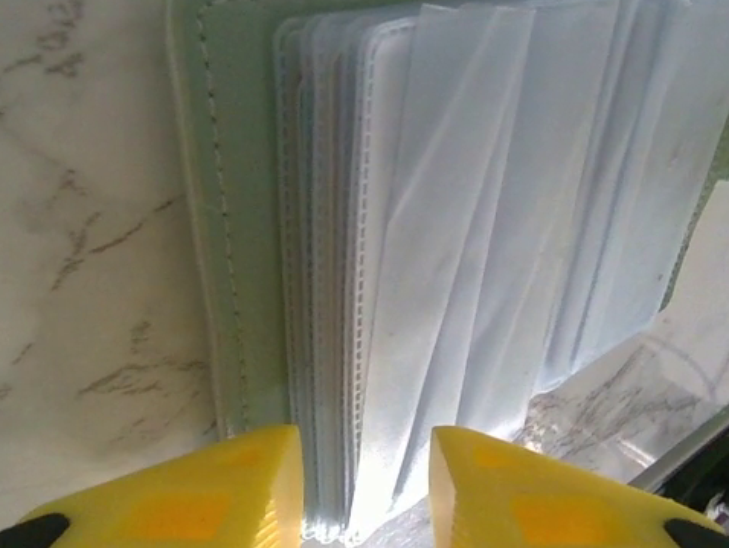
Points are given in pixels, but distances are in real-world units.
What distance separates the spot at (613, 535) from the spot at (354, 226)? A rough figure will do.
Roughly 5 cm.
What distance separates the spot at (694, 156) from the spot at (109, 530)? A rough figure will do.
Roughly 17 cm.
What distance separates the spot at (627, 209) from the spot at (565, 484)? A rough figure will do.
Roughly 10 cm.
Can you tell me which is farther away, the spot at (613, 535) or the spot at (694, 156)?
The spot at (694, 156) is the farther one.
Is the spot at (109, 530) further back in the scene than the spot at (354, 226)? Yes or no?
no
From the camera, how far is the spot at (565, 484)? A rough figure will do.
It's about 7 cm away.
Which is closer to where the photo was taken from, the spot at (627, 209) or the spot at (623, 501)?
The spot at (623, 501) sits closer.
